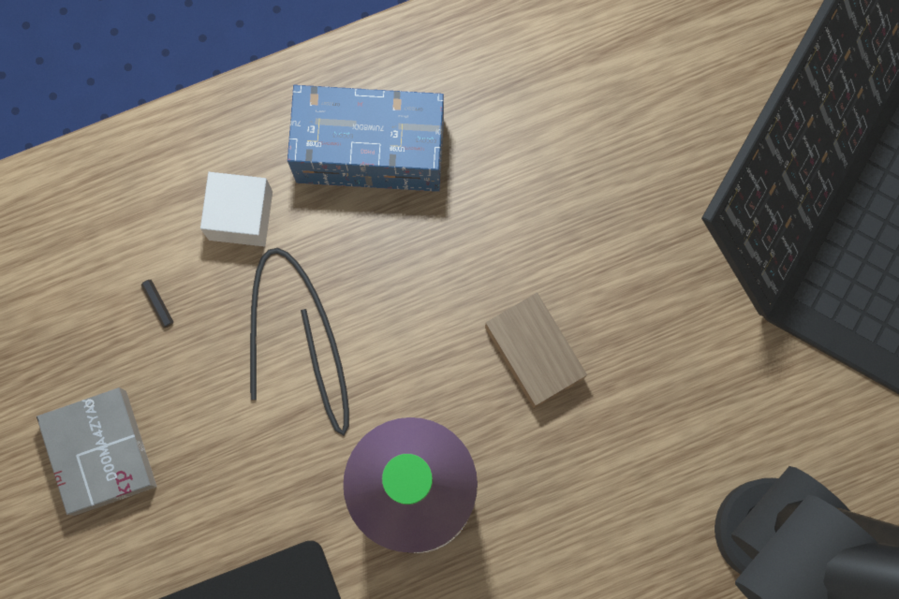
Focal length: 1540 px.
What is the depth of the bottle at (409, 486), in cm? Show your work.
Actual size ≈ 8.6 cm
Opposite edges: (394, 549), (426, 419)
Size in the image = sqrt((426 - 394)^2 + (549 - 419)^2) = 134 px
Distance = focal length * actual size / size in the image = 1540 * 8.6 / 134 = 98.8 cm
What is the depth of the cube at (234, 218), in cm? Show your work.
Actual size ≈ 5.6 cm
Opposite edges: (232, 242), (240, 175)
Size in the image = sqrt((240 - 232)^2 + (242 - 175)^2) = 67 px
Distance = focal length * actual size / size in the image = 1540 * 5.6 / 67 = 128.7 cm
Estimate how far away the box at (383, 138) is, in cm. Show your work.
Actual size ≈ 12.0 cm
Opposite edges: (289, 133), (442, 142)
Size in the image = sqrt((442 - 289)^2 + (142 - 133)^2) = 153 px
Distance = focal length * actual size / size in the image = 1540 * 12.0 / 153 = 120.8 cm
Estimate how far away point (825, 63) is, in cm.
114.2
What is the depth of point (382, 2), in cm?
226.8
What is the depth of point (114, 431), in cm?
121.7
